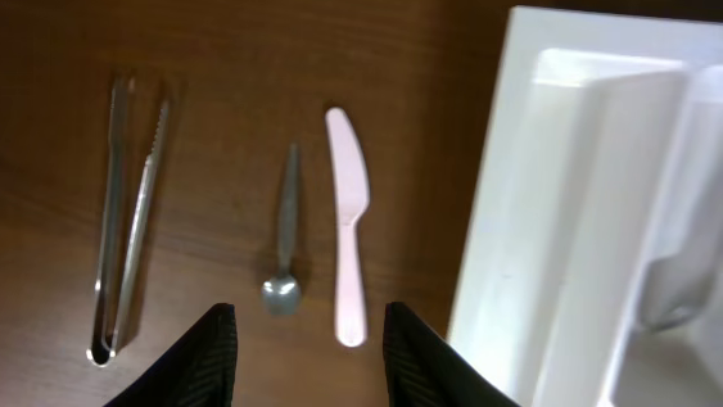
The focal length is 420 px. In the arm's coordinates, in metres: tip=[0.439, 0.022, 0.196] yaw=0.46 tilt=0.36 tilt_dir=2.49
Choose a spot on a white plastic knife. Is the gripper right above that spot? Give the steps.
White plastic knife: pixel (347, 157)
Going straight down, the gripper lands at: (359, 188)
Offset right in the picture ≈ -0.009 m
Offset up in the picture ≈ 0.021 m
Picture right, in the arm's axes = (cos(yaw), sin(yaw)) = (cos(0.46), sin(0.46)) = (0.896, 0.444)
Picture up, in the arm's axes = (-sin(yaw), cos(yaw)) = (-0.444, 0.896)
Move = offset right × picture right + offset up × picture up = -0.009 × (0.896, 0.444) + 0.021 × (-0.444, 0.896) = (-0.017, 0.015) m
New position = tip + move = (0.439, 0.022) + (-0.017, 0.015) = (0.422, 0.037) m
Distance to move = √((-0.017)² + 0.015²) = 0.023 m
Lined up (within 0.02 m)? 0.023 ≥ 0.02, so no
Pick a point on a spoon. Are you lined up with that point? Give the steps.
Spoon: pixel (281, 289)
Going straight down, the gripper lands at: (359, 188)
Offset right in the picture ≈ -0.055 m
Offset up in the picture ≈ -0.077 m
Picture right, in the arm's axes = (cos(yaw), sin(yaw)) = (cos(0.46), sin(0.46)) = (0.896, 0.444)
Picture up, in the arm's axes = (-sin(yaw), cos(yaw)) = (-0.444, 0.896)
Move = offset right × picture right + offset up × picture up = -0.055 × (0.896, 0.444) + (-0.077) × (-0.444, 0.896) = (-0.015, -0.093) m
New position = tip + move = (0.439, 0.022) + (-0.015, -0.093) = (0.424, -0.071) m
Distance to move = √((-0.015)² + (-0.093)²) = 0.094 m
Lined up (within 0.02 m)? 0.094 ≥ 0.02, so no
